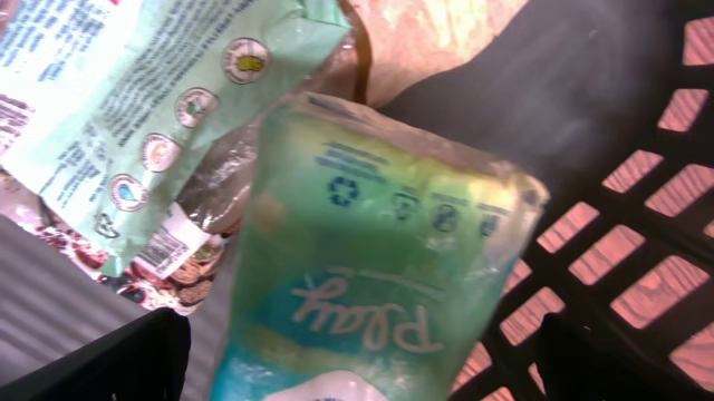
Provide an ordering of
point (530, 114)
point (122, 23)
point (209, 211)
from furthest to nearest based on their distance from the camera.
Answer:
point (530, 114), point (209, 211), point (122, 23)

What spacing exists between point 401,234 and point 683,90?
0.16m

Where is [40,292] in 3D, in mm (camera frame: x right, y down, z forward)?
(-171, 49, 193)

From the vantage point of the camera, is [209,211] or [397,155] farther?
[209,211]

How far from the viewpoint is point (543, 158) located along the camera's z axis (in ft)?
0.58

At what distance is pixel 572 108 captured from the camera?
16.9 centimetres

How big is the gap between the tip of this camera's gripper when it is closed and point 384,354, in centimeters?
2.6

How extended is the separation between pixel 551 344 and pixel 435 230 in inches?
2.12

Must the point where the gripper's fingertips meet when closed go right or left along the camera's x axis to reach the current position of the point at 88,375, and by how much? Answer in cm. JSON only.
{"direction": "left", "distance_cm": 4.7}

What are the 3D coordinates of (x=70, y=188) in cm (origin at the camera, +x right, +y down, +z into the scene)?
(-9.6, -0.4, 12.0)

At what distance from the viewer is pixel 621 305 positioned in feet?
0.41

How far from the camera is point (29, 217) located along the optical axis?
0.483 feet

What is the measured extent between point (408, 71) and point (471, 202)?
0.318ft

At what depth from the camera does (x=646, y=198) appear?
0.14 meters

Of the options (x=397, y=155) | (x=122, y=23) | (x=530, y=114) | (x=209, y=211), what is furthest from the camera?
(x=530, y=114)

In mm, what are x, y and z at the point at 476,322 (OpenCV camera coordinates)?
(23, 23, 69)

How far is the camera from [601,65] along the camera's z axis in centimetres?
16.1

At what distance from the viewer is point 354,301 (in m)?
0.07

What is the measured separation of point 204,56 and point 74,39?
0.04 metres

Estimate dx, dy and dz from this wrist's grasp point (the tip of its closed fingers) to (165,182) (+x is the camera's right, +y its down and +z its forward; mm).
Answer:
(-62, -40, 22)

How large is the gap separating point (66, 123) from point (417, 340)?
0.12 metres

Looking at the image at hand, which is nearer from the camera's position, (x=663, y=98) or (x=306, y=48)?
(x=306, y=48)

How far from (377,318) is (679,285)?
4.32 inches

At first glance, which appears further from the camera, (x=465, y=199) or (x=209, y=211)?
(x=209, y=211)

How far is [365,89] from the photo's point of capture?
137mm

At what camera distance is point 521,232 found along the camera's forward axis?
63 millimetres

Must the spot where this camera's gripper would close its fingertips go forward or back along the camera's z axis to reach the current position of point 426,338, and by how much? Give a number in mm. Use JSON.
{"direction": "back", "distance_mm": 26}
